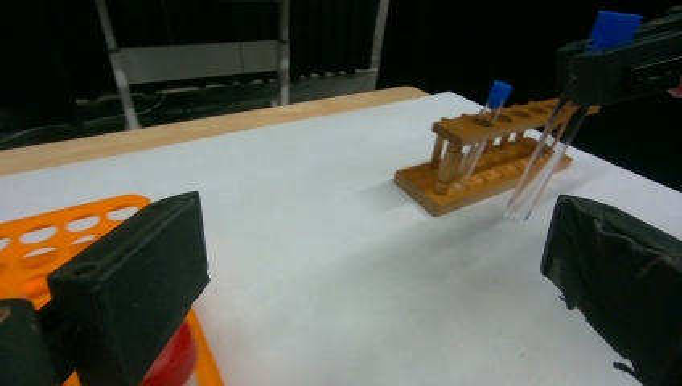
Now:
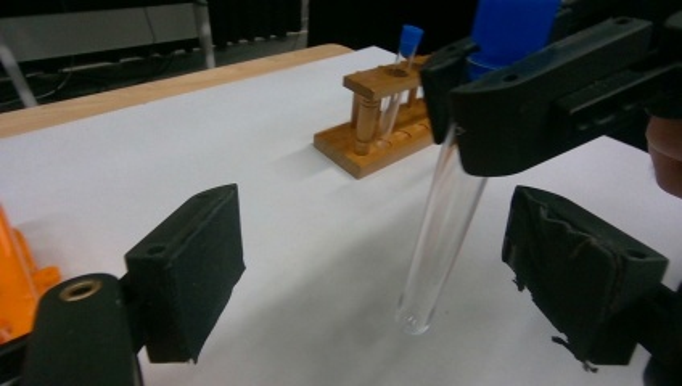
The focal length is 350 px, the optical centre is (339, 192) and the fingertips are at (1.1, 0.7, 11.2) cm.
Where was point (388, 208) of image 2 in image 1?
[463, 247]
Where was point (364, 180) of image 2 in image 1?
[441, 219]
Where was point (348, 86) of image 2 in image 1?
[436, 131]
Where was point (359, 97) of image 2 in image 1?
[444, 141]
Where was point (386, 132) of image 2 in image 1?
[465, 176]
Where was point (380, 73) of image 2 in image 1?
[467, 122]
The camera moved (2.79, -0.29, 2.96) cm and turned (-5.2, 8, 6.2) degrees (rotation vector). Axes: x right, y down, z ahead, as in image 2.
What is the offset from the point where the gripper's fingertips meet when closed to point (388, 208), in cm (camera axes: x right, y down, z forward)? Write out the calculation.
In image 1: (463, 247)
Lens distortion: small
Corrected for the turn = (463, 247) rotated by (5.2, -8, -6.2) degrees = (413, 203)
Disparity in x = 413 - 388 = 25 px
Pixels from centre = 413 - 339 = 74 px
Depth = (focal length * move right - pixels from centre * move ahead) / disparity = (350 * 2.79 - 74 * 2.96) / 25 = (976.5 - 219.04) / 25 = 757.46 / 25 = 30.3 cm
Right of the camera = (x - centre x) * depth / focal length = (388 - 339) * 30.3 / 350 = 4.2 cm
Down from the camera = (y - centre y) * depth / focal length = (208 - 192) * 30.3 / 350 = 1.4 cm
Offset = (right, down, depth) - fingertips = (4.2, 1.4, 30.3) - (1.1, 0.7, 11.2) = (3.1, 0.7, 19.1) cm
Would the fingertips close on that exact spot? no
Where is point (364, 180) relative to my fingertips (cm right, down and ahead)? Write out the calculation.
In image 1: (441, 219)
Lens distortion: small
Corrected for the turn = (441, 219) rotated by (5.2, -8, -6.2) degrees = (390, 179)
Disparity in x = 390 - 364 = 26 px
Pixels from centre = 390 - 339 = 51 px
Depth = (focal length * move right - pixels from centre * move ahead) / disparity = (350 * 2.79 - 51 * 2.96) / 26 = (976.5 - 150.96) / 26 = 825.54 / 26 = 31.8 cm
Right of the camera = (x - centre x) * depth / focal length = (364 - 339) * 31.8 / 350 = 2.3 cm
Down from the camera = (y - centre y) * depth / focal length = (180 - 192) * 31.8 / 350 = -1.1 cm
Offset = (right, down, depth) - fingertips = (2.3, -1.1, 31.8) - (1.1, 0.7, 11.2) = (1.2, -1.8, 20.6) cm
Would the fingertips close on that exact spot? no
